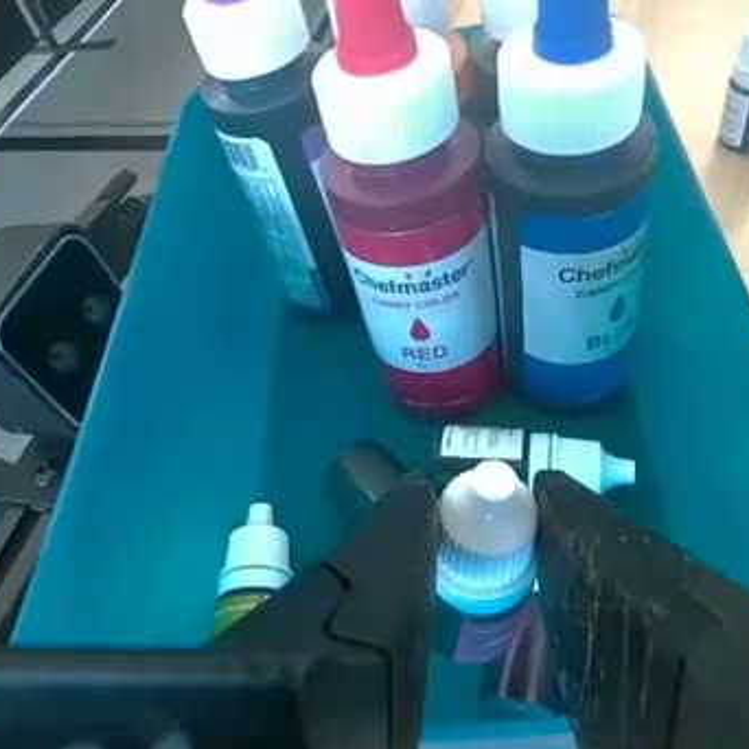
Fingers up or down in cam image for the blue bottle at (574, 209) = up
the small yellow-green bottle at (255, 552) relative to gripper (centimeters; positive means right and up and forward) = -5.0, -3.8, 4.5
wrist-cam fingertip alignment to the red bottle at (410, 217) (centimeters; count right and up as positive) = -1.3, 3.8
left/right shift for the blue bottle at (574, 209) (centimeters; count right as positive) = 1.9
axial distance tip to the teal tray at (732, 417) (centimeters) = 2.9
left-right and up-down from the tool axis to the teal tray at (732, 417) (centimeters; use signs: + is right and up) = 4.9, 0.3
distance from fingertips to the small white-capped bottle at (485, 544) (centimeters) = 1.0
the red bottle at (410, 217) range from camera (centimeters) = 14.3
